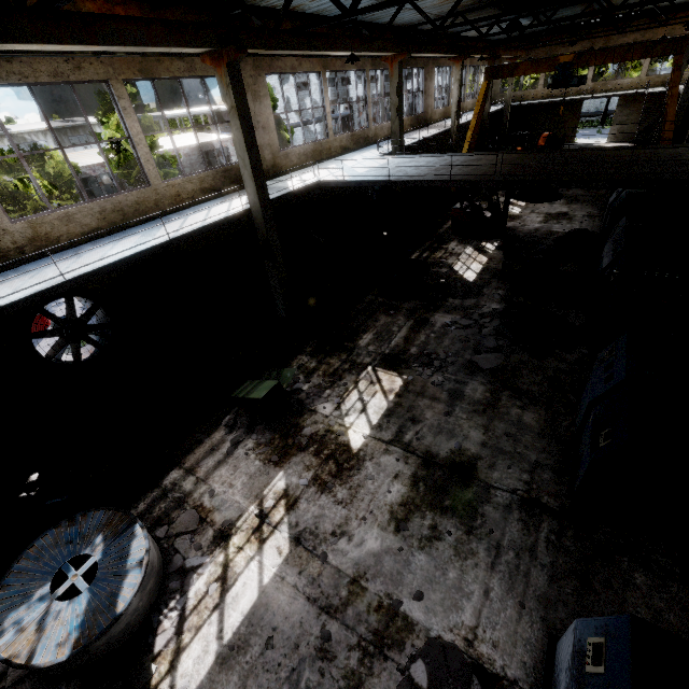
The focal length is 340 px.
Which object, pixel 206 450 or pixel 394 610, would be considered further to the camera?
pixel 206 450

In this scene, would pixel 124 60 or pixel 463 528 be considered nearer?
pixel 463 528

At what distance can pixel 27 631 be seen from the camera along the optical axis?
188 inches

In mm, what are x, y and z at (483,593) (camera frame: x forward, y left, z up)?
(5371, -2174, -3886)

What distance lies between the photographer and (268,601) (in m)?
5.62

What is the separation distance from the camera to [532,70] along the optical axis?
19.8 meters

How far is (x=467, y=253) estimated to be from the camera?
16031mm

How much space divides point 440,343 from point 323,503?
6010 millimetres

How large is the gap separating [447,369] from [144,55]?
1218 centimetres

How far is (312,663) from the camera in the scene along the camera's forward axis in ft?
16.2

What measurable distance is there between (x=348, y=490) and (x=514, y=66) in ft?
83.0

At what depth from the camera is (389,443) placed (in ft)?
25.9

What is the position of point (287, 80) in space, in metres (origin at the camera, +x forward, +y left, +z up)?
(48.62, 7.98, 37.30)

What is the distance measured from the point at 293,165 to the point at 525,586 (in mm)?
16302

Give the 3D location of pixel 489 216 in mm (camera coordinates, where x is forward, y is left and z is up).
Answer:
(17406, -7316, 6446)

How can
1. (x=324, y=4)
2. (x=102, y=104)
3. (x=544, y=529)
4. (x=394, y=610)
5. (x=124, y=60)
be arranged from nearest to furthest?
(x=394, y=610) → (x=544, y=529) → (x=124, y=60) → (x=324, y=4) → (x=102, y=104)

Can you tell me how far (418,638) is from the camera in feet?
16.5

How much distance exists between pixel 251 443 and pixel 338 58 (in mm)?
17857

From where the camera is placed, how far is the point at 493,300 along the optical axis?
487 inches

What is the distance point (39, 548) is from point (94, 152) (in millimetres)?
36187

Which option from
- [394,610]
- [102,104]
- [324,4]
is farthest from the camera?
[102,104]

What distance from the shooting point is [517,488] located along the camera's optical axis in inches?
263

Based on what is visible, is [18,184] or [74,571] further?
[18,184]
